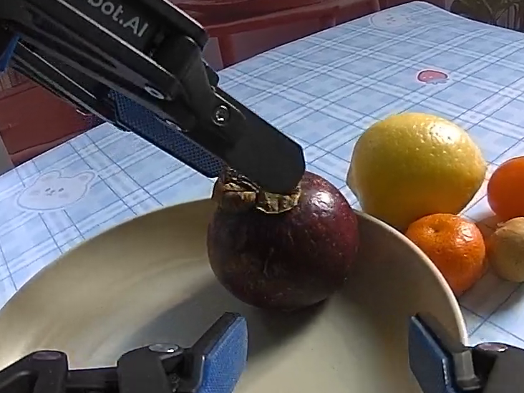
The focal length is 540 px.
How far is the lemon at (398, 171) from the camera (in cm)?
25.0
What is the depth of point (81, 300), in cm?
22.0
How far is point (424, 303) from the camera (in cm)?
18.6
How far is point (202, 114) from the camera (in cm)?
15.3
